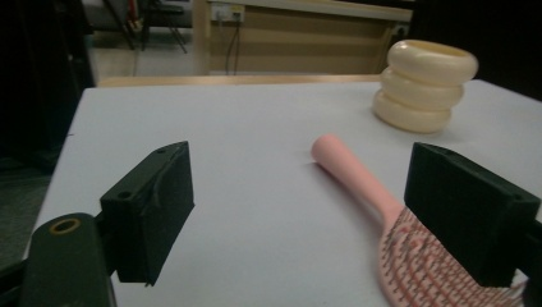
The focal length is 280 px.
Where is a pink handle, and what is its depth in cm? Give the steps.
Location: (334, 156)
Edges: (317, 139), (396, 218)
Size in the image = √((396 − 317)² + (218 − 139)²) = 112 px
Physical size ≈ 10.1 cm
Depth = focal length × physical size ÷ size in the image = 280 × 10.1 ÷ 112 = 25.2 cm
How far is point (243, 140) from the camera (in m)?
0.305
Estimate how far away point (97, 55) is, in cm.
265.1
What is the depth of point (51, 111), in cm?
115.3
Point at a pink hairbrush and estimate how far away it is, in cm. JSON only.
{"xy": [426, 279], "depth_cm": 17.0}
